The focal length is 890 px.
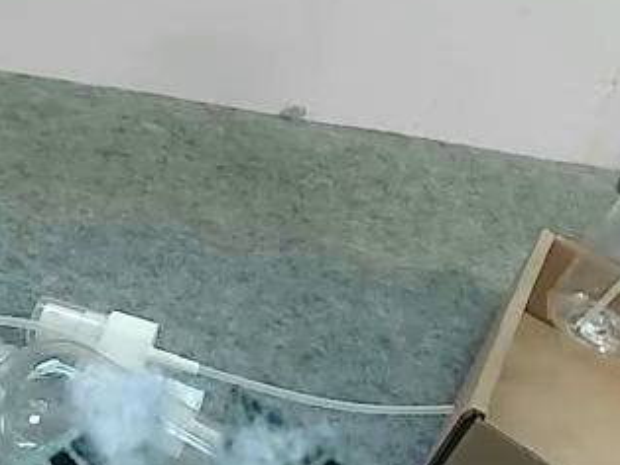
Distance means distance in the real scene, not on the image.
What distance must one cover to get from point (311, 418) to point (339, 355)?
0.136 ft

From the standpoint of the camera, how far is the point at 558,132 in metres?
0.583

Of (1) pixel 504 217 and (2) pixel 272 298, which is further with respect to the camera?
(1) pixel 504 217

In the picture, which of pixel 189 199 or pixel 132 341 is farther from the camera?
pixel 189 199

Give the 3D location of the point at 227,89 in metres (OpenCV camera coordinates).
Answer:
(-0.046, -0.079, 0.493)

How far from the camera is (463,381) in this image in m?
0.351

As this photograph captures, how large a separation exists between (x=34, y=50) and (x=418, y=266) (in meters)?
0.219

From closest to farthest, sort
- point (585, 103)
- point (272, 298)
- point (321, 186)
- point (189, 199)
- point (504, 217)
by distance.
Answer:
1. point (272, 298)
2. point (189, 199)
3. point (321, 186)
4. point (504, 217)
5. point (585, 103)

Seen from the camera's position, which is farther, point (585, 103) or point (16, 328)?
point (585, 103)

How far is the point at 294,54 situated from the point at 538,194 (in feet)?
0.543

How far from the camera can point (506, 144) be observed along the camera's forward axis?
577mm

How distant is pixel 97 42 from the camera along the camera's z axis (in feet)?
1.485

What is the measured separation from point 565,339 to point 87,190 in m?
0.224

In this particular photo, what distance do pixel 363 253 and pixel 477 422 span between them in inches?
5.89

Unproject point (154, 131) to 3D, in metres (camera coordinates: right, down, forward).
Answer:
(-0.077, -0.051, 0.442)

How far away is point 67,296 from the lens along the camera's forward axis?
320 millimetres

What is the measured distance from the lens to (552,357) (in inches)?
15.85

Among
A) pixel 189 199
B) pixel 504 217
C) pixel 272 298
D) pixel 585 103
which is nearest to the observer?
pixel 272 298

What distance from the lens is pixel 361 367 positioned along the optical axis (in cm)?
35.0

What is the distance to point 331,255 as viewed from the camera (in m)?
0.409

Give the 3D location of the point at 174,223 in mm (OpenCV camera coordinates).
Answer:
(-59, -4, 385)

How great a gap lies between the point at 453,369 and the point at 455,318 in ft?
0.119

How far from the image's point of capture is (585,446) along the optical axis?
14.13 inches
